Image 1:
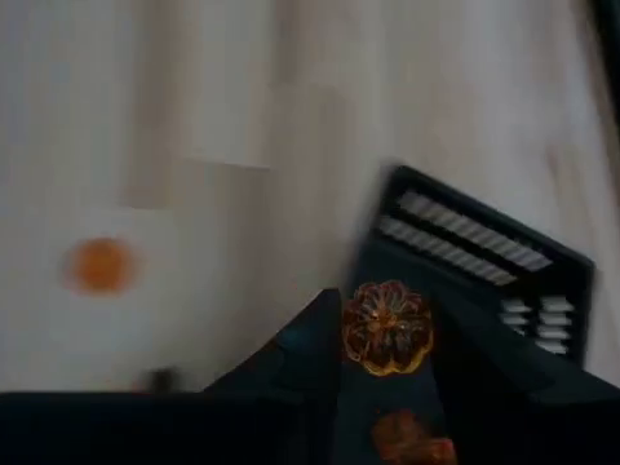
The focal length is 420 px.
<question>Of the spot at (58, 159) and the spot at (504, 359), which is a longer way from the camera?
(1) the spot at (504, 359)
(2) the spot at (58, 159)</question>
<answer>2</answer>
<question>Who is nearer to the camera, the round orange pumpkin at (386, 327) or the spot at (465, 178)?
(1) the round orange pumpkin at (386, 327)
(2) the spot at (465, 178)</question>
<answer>1</answer>
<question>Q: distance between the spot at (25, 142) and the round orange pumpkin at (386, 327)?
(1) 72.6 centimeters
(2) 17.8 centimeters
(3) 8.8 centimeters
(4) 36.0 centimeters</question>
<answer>2</answer>
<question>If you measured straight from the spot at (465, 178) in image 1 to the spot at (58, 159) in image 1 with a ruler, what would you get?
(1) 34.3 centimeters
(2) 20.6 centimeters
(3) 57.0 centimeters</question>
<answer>2</answer>
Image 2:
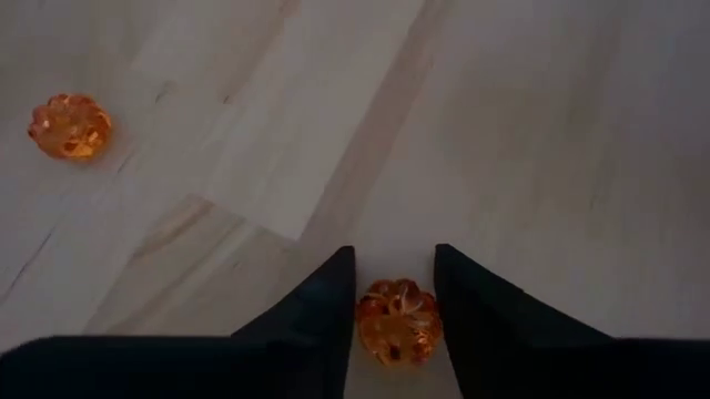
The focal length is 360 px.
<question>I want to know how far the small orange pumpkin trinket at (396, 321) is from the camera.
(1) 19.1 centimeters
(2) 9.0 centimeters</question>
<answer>2</answer>
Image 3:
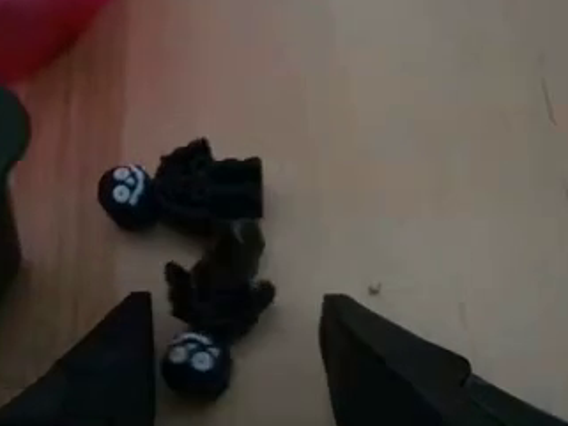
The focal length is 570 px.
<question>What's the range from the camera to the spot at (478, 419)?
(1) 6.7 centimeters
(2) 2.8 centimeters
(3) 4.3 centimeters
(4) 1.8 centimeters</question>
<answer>1</answer>
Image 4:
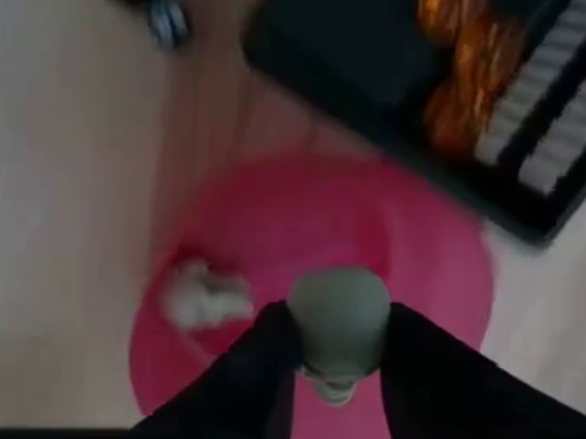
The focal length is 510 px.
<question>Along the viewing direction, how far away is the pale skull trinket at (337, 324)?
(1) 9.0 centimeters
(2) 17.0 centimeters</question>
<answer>1</answer>
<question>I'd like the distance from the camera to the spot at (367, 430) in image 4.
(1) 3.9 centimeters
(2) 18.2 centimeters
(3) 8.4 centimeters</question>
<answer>2</answer>
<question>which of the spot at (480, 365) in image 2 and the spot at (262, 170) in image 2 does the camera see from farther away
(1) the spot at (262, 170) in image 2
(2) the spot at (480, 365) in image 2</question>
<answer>1</answer>
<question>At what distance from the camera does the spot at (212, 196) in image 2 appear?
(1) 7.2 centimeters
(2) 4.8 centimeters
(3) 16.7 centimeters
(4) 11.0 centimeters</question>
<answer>4</answer>
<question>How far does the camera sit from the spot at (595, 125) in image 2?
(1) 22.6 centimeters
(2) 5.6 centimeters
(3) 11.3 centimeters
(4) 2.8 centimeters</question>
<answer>3</answer>
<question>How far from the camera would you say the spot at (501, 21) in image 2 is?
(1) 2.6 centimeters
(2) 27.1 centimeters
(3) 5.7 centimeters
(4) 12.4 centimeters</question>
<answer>4</answer>
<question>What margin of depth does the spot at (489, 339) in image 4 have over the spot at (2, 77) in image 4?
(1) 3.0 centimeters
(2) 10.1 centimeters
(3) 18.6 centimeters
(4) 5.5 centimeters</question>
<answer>2</answer>
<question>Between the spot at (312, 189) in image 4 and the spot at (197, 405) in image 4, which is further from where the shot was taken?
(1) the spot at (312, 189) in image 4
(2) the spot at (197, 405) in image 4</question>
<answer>1</answer>
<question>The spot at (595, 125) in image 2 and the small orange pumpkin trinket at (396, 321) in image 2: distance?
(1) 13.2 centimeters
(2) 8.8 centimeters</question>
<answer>2</answer>
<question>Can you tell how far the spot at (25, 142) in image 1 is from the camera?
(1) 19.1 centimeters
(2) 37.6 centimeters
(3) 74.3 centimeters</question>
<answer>1</answer>
